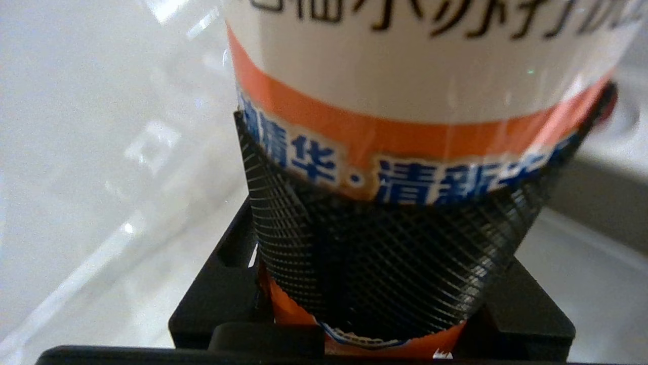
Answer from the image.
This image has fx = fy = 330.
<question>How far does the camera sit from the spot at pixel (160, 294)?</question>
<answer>40.1cm</answer>
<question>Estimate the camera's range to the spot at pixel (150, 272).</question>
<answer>39.1cm</answer>
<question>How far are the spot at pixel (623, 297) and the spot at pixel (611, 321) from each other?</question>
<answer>4.6cm</answer>
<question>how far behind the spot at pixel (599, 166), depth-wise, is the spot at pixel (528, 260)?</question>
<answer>15.9cm</answer>
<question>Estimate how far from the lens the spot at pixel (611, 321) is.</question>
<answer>53.3cm</answer>
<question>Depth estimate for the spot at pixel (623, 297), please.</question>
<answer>54.1cm</answer>
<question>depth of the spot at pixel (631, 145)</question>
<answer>47.3cm</answer>
